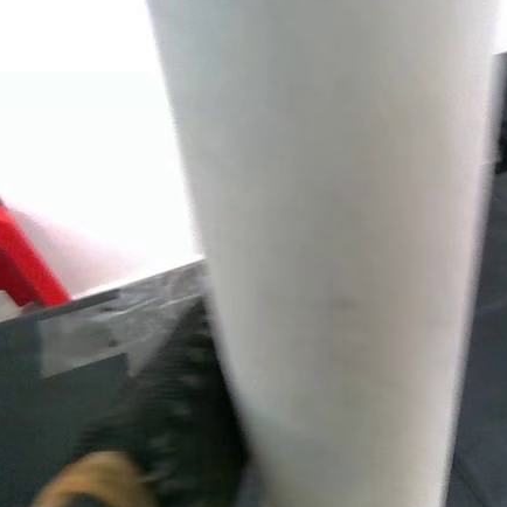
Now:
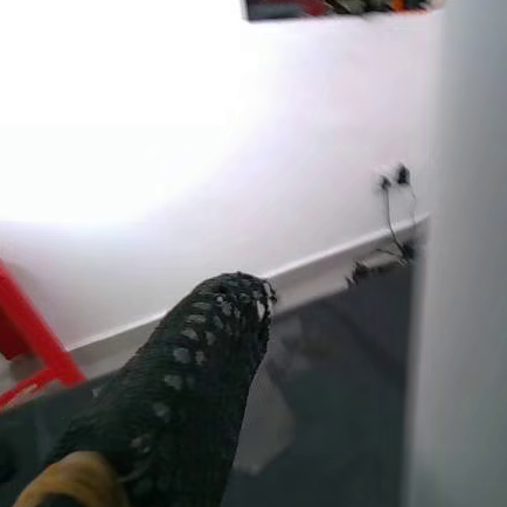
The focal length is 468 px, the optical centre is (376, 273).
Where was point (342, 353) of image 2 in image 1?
hidden
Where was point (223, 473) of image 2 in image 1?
on the gripper
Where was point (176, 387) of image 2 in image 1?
on the gripper
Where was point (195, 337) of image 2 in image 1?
on the gripper
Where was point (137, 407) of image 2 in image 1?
on the gripper
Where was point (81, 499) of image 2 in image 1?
on the gripper
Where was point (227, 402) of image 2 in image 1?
on the gripper
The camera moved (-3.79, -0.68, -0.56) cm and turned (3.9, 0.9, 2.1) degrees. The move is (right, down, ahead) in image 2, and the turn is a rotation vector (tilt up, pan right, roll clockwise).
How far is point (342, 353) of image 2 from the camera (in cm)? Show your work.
Same point in image 1: hidden, so can't triangulate
Estimated depth ~ 31.4 cm
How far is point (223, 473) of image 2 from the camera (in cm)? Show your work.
Same point in image 1: it moves with the camera, so can't triangulate
Estimated depth ~ 6.7 cm
